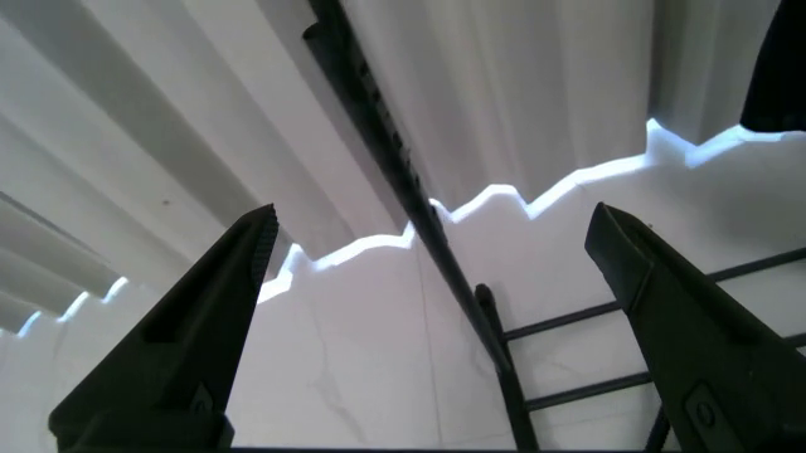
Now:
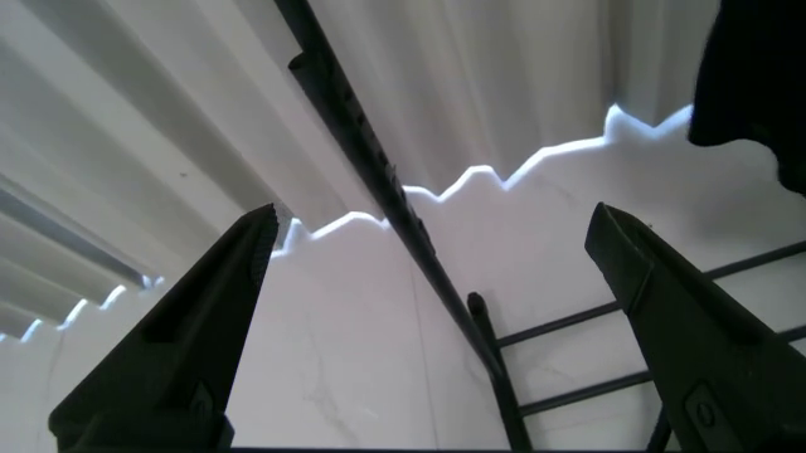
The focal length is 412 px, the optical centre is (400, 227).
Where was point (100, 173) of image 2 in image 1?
[103, 161]
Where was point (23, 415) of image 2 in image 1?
[24, 406]
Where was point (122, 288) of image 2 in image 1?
[124, 280]
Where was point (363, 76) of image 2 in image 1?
[371, 65]
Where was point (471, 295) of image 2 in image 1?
[479, 286]
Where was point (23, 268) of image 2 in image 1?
[25, 258]
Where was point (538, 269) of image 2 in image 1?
[545, 264]
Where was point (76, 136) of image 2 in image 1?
[79, 123]
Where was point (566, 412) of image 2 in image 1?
[573, 407]
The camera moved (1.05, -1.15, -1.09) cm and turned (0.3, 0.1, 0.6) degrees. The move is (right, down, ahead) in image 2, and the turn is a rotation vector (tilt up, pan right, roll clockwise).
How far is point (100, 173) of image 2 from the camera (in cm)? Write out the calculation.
Match in image 1: (103, 161)
Lens distortion: small
With the camera's turn undone = (103, 161) rotated by (-0.3, -0.1, -0.6) degrees = (101, 166)
Disparity in y = 166 - 173 = -7 px, too small to triangulate
Depth ≈ 86.8 cm
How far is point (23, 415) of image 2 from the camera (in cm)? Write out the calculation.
Match in image 1: (24, 406)
Lens distortion: small
With the camera's turn undone = (24, 406) rotated by (-0.3, -0.1, -0.6) degrees = (24, 413)
Disparity in y = 413 - 415 = -2 px, too small to triangulate
Depth ≈ 117.3 cm
